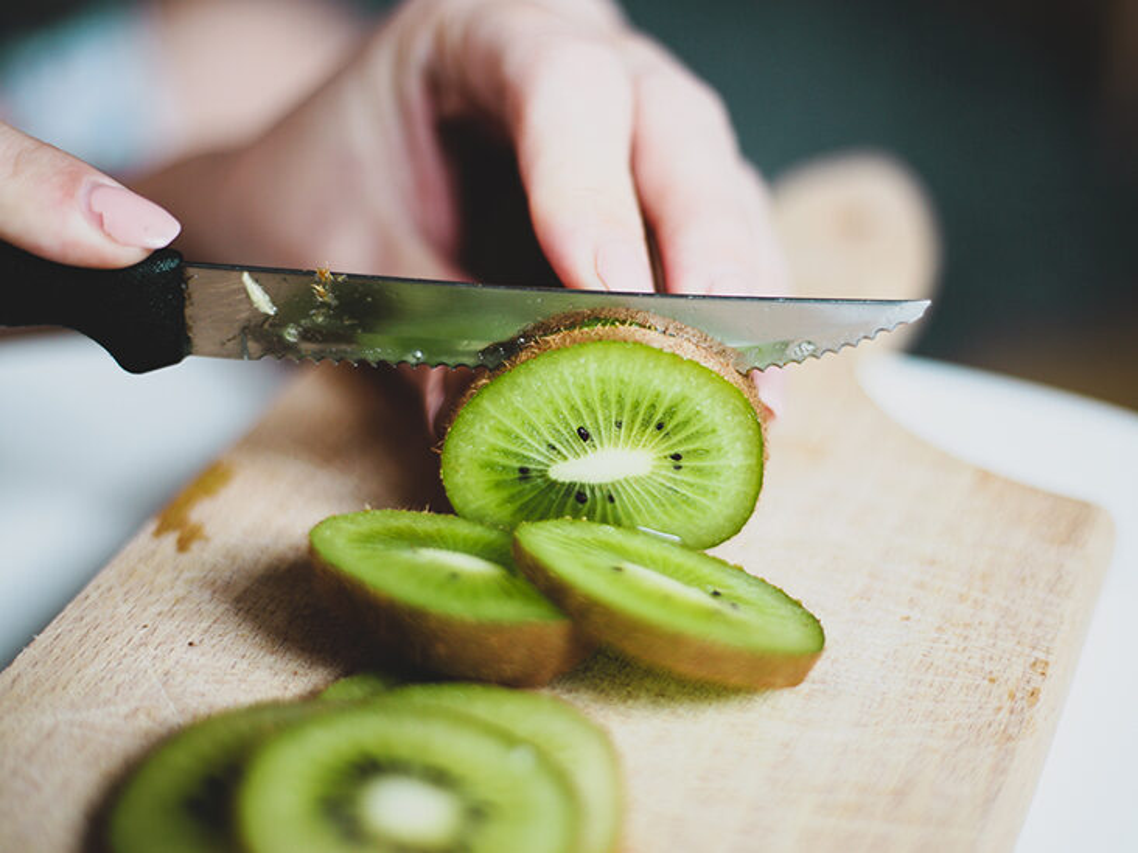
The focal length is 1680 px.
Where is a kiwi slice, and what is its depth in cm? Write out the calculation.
Location: (610, 437)
Endpoints: (448, 437), (762, 437)
Size in pixels = 762 - 448 = 314 px
True size ≈ 4.7 cm
Distance from the camera = focal length × true size / size in pixels = 1680 × 4.7 / 314 = 25.1 cm
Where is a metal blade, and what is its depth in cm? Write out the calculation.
Location: (485, 320)
Endpoints: (187, 314), (921, 314)
Size in pixels = 921 - 187 = 734 px
True size ≈ 11.5 cm
Distance from the camera = focal length × true size / size in pixels = 1680 × 11.5 / 734 = 26.3 cm
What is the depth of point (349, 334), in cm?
26.6
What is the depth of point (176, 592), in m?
0.260
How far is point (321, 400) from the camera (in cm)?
32.5
